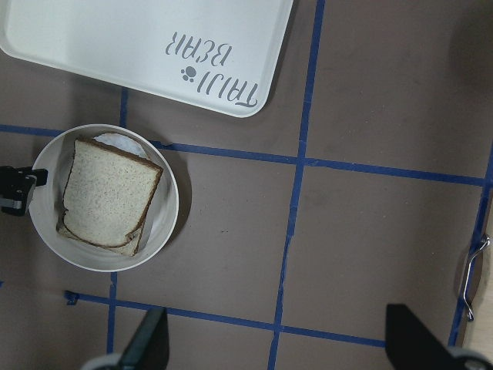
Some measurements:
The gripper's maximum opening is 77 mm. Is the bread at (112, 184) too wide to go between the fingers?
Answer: yes
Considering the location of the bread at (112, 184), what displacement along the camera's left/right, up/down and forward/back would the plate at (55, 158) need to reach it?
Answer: 84 mm right / 35 mm down / 20 mm back
